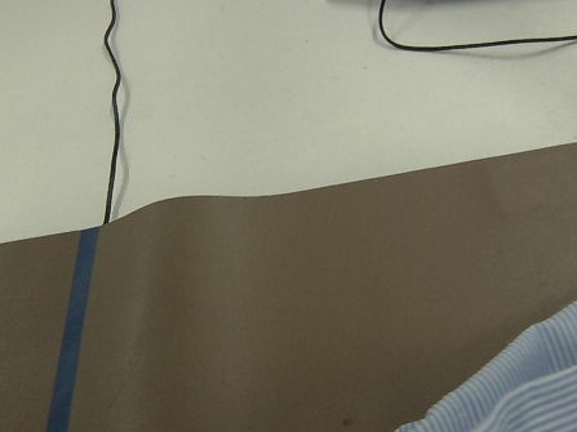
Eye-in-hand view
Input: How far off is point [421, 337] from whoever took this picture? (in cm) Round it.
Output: Approximately 23 cm.
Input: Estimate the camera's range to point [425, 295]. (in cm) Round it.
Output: It's 24 cm away.
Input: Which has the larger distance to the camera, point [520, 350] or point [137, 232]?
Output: Probably point [137, 232].
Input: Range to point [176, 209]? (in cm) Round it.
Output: Roughly 29 cm.
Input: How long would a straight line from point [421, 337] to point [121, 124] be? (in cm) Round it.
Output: Roughly 26 cm.
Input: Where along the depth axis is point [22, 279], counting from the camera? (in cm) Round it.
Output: It's roughly 29 cm from the lens.
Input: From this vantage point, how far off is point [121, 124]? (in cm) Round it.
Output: I'd say 41 cm.
